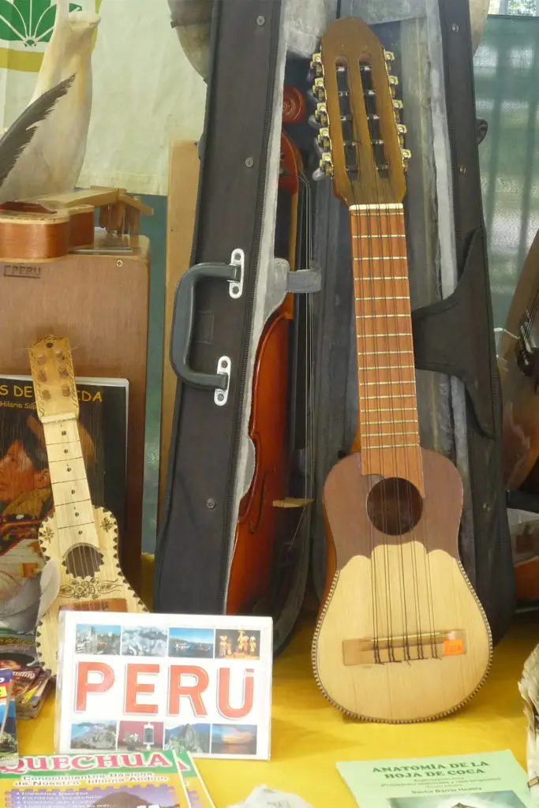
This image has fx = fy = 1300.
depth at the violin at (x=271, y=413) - 1.28 meters
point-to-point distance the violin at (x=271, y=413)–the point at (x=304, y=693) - 0.27 meters
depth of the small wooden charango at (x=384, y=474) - 1.17 meters
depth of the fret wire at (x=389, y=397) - 1.18 meters
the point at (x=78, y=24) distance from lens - 1.39 meters
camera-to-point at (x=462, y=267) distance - 1.23 meters
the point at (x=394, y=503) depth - 1.19 meters
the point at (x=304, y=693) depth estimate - 1.20 meters
